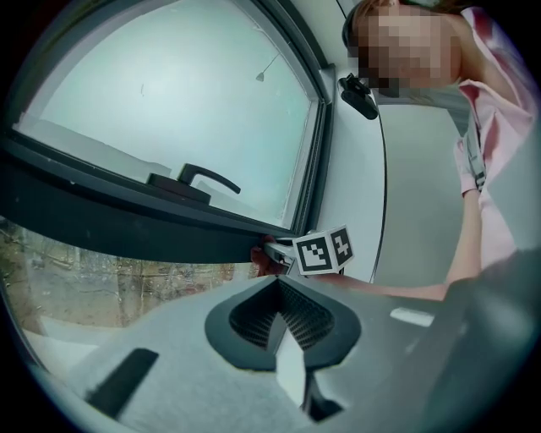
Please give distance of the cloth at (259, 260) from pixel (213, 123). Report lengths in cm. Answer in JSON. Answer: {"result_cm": 34.6}
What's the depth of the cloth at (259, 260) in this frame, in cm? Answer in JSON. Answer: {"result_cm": 30.3}
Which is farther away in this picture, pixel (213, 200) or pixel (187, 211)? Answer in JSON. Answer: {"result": "pixel (213, 200)"}
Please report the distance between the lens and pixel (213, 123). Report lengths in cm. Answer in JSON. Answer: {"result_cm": 24.0}
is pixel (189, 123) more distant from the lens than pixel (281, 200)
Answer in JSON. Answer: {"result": false}
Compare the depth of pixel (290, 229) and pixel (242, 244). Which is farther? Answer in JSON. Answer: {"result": "pixel (290, 229)"}
